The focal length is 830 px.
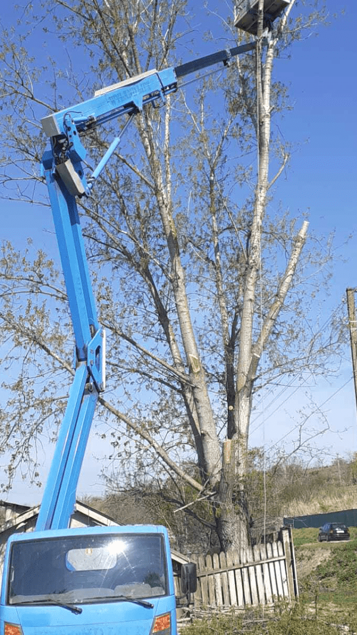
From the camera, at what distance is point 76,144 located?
12194 millimetres

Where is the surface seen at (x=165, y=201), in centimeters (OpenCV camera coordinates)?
(-30, -269, 1929)

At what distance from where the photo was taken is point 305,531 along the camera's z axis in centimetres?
6823

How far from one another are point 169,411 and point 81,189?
8.74m

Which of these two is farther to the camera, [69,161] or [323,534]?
[323,534]

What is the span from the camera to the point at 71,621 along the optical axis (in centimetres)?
850

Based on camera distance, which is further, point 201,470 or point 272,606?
point 201,470

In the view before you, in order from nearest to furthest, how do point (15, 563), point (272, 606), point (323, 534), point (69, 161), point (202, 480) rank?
point (15, 563)
point (69, 161)
point (272, 606)
point (202, 480)
point (323, 534)

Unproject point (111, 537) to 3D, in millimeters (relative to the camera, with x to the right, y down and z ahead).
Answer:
(-747, 2458, 9357)

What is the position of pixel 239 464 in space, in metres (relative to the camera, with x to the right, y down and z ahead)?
(1.34, 3.24, 18.35)

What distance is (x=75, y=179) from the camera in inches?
466

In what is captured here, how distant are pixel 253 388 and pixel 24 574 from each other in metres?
11.5

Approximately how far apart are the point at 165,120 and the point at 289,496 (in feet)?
33.2

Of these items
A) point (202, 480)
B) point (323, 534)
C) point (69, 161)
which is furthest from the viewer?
point (323, 534)

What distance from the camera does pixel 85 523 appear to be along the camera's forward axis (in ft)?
62.5

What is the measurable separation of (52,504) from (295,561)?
23.4 feet

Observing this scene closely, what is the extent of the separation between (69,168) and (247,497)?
9470 millimetres

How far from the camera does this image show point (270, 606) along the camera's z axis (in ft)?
46.5

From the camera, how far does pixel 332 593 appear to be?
25.8m

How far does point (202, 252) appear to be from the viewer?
70.0 ft

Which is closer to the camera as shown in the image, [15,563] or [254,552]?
[15,563]

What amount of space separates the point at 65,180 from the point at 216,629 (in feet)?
23.9

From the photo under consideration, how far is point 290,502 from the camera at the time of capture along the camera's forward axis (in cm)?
2295
